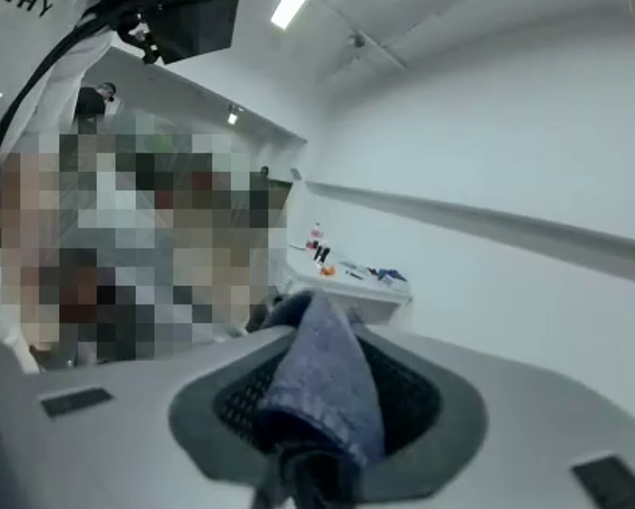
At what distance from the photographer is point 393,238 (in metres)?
2.005

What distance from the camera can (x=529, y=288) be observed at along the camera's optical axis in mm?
1038

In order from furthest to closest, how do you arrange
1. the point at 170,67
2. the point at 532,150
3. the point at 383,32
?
the point at 170,67 → the point at 383,32 → the point at 532,150

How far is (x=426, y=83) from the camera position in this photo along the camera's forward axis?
1.775 metres

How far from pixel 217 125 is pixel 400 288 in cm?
665.5

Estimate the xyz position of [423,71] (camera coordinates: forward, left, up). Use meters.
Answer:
(1.828, -1.094, 1.843)

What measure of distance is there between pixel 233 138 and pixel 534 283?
6.801m

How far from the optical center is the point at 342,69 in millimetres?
2704

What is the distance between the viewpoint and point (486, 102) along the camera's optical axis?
4.087ft

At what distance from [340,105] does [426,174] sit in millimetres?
2354

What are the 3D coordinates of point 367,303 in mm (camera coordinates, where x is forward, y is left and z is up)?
(2085, -438, -443)

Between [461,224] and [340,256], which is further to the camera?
[340,256]

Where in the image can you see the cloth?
(323, 391)

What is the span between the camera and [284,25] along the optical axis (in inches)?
73.89

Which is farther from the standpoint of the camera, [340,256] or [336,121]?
[336,121]

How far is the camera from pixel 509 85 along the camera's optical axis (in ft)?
3.544

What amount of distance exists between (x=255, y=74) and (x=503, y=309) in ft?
13.658

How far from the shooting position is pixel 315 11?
1.834 metres
